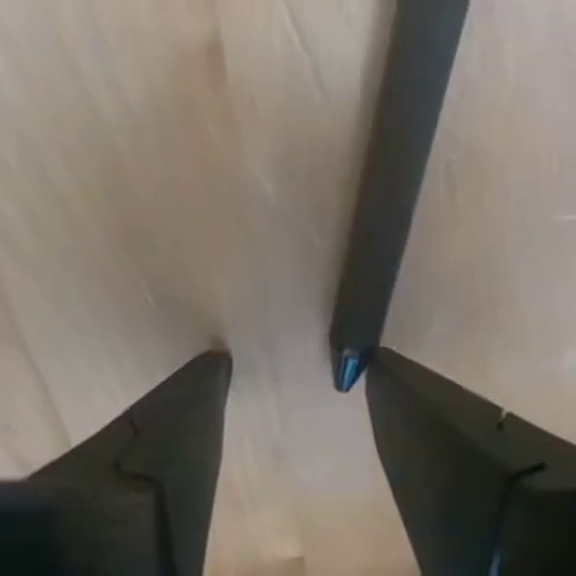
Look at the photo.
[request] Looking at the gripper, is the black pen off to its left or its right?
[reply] right
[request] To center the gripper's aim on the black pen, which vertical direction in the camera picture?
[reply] up
